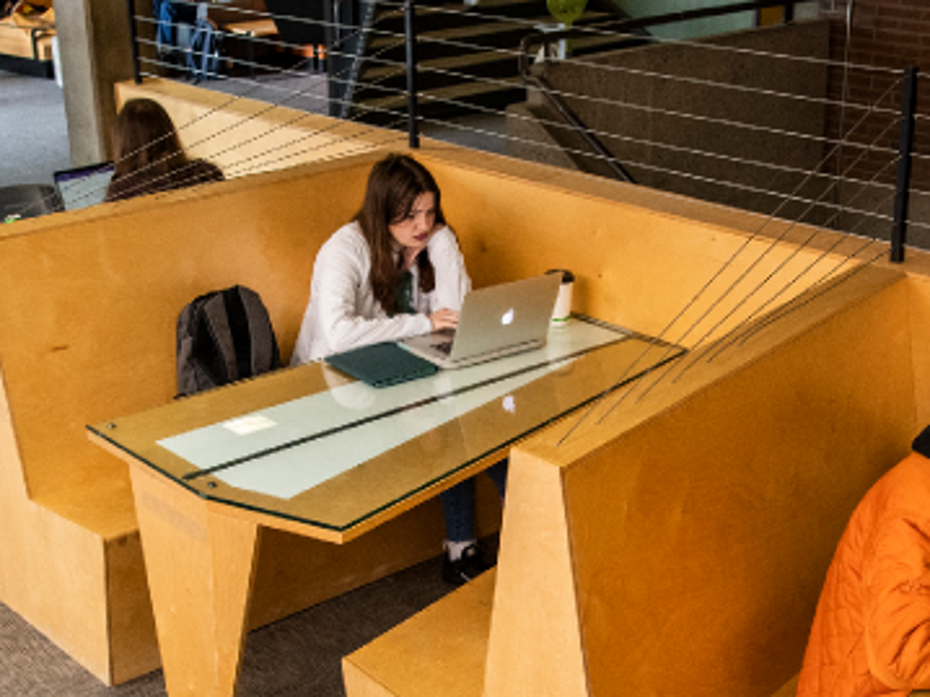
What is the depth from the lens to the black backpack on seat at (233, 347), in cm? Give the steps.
Opposite edges: (176, 370), (277, 341)
Actual size parallel to the image plane ≈ 29.0 cm
Size in the image = √((277 - 176)² + (370 - 341)²) = 105 px
Focal length ≈ 1390 px
Depth = focal length × actual size / size in the image = 1390 × 29.0 / 105 = 383.9 cm
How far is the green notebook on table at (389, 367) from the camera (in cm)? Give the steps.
Opposite edges: (324, 360), (440, 369)
Actual size parallel to the image plane ≈ 29.7 cm
Size in the image = √((440 - 324)² + (369 - 360)²) = 116 px
Depth = focal length × actual size / size in the image = 1390 × 29.7 / 116 = 355.9 cm
